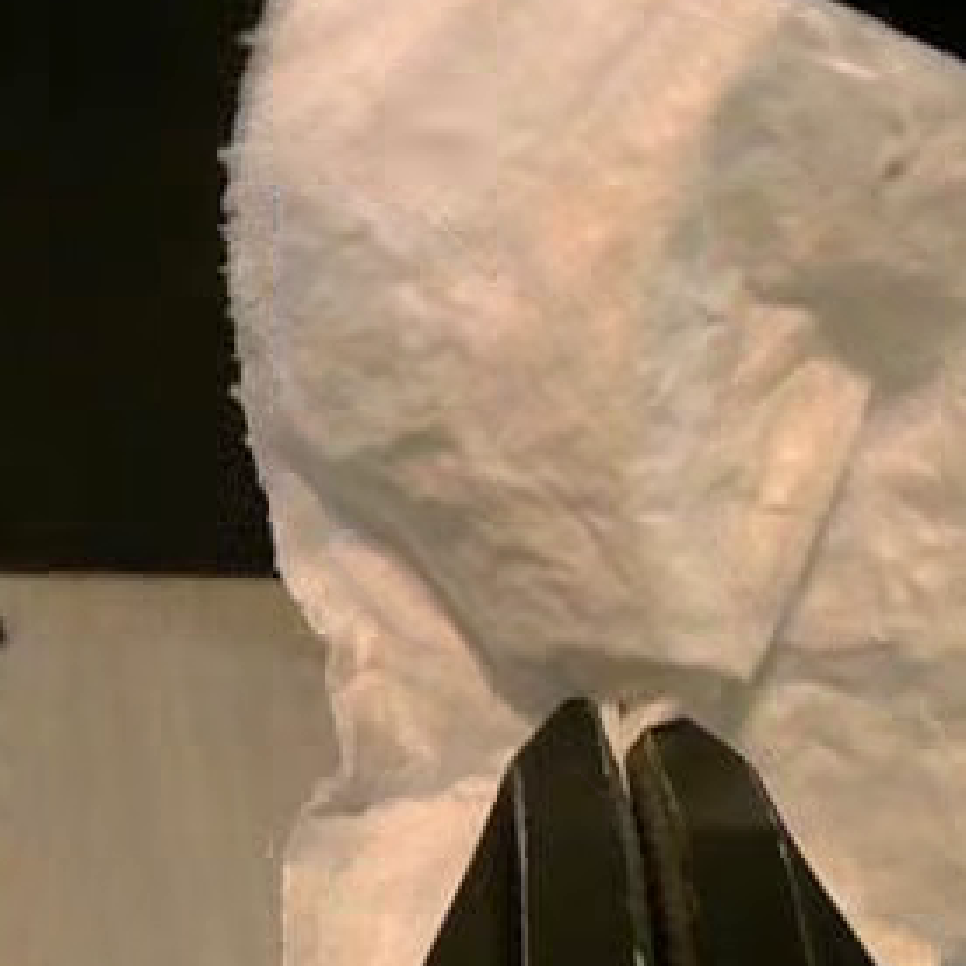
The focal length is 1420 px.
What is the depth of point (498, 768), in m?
0.117
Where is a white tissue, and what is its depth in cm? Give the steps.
Pixel: (719, 358)
Edges: (877, 25), (948, 946)
Span in pixels = sqrt((948 - 877)^2 + (946 - 25)^2) = 924 px
Actual span ≈ 7.9 cm
Distance from the camera = focal length * actual span / span in pixels = 1420 * 7.9 / 924 = 12.1 cm
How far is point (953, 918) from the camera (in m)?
0.126
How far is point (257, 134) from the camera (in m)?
0.114
